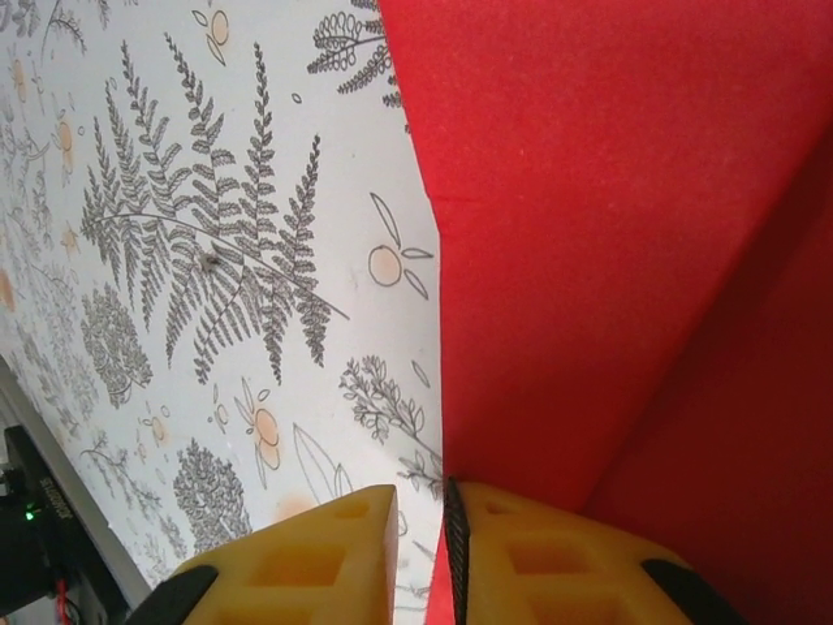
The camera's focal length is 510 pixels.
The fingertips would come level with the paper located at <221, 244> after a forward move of 0.062 m.
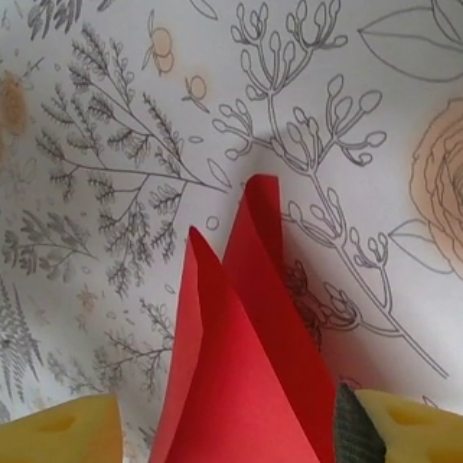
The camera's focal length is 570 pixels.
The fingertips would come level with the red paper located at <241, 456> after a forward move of 0.043 m.
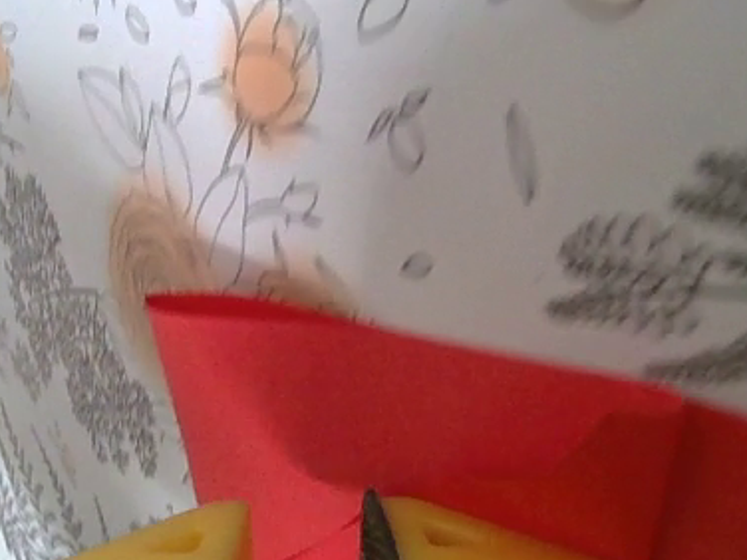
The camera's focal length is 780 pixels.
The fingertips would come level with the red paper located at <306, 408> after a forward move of 0.015 m.
